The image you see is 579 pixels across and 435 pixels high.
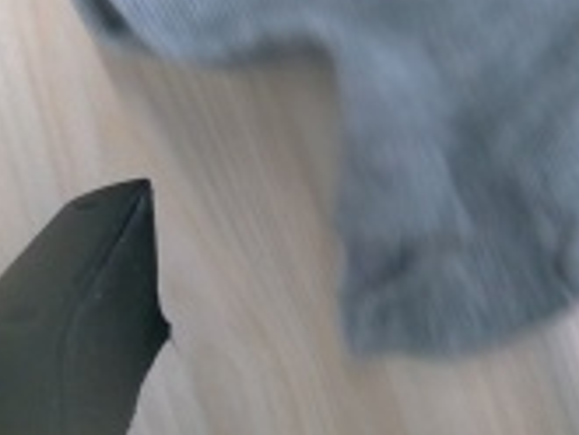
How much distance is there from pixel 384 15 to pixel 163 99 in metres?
0.050

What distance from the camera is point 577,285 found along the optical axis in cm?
15.0

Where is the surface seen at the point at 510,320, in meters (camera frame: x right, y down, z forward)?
(0.045, 0.021, 0.153)

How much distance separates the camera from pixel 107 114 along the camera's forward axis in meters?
0.157

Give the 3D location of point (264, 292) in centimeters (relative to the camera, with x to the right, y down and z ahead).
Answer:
(-0.5, 1.5, 15.8)

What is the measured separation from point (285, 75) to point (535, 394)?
0.083m

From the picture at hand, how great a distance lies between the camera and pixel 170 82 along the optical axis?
0.510ft

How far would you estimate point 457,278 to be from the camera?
15.2 centimetres

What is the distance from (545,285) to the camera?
0.151m

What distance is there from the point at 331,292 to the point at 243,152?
34mm

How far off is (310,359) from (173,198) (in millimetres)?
44

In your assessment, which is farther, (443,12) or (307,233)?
(307,233)

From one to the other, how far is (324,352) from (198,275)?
0.100 feet

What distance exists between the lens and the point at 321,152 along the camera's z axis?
0.505ft

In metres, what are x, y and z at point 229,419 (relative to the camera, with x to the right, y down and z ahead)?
(-0.012, 0.042, 0.162)

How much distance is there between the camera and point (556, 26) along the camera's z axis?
0.134 meters

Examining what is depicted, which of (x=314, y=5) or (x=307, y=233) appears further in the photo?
(x=307, y=233)

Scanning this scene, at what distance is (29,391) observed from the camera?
68mm

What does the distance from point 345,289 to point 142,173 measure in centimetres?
4.8

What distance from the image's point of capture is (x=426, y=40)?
5.31 inches

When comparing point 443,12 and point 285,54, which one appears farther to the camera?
point 285,54
